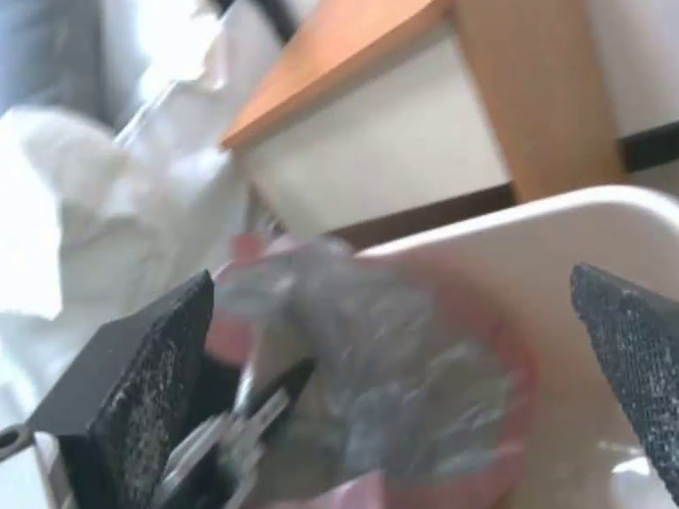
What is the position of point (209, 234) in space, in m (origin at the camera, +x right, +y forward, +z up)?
(-0.148, 0.497, 0.017)

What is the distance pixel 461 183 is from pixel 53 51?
1.465 feet

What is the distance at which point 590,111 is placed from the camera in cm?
60.7

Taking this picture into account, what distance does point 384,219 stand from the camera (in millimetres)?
574

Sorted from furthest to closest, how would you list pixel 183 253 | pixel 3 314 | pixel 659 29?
pixel 659 29
pixel 183 253
pixel 3 314

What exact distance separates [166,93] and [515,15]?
38.1 cm

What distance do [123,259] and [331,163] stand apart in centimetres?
26.1

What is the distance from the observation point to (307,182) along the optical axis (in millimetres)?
603

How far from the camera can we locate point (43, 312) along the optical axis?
341mm

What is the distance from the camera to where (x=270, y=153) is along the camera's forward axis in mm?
605

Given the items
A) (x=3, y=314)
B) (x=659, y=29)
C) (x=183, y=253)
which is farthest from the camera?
(x=659, y=29)

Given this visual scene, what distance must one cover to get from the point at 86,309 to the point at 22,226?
2.86 inches

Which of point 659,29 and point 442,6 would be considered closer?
point 442,6

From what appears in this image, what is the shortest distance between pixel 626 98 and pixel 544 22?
0.281 metres

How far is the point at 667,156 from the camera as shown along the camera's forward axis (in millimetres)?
679

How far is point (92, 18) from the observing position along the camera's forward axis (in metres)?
0.504

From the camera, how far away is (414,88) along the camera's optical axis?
1.422 ft

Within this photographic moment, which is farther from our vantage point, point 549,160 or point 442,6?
point 549,160

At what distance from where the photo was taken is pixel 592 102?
61.4 cm

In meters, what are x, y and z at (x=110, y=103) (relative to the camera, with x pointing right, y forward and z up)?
(-0.273, 0.525, 0.135)

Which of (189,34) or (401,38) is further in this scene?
(189,34)

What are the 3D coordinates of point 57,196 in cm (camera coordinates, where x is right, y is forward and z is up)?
(-21.7, 33.7, 3.3)

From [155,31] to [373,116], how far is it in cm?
26.2
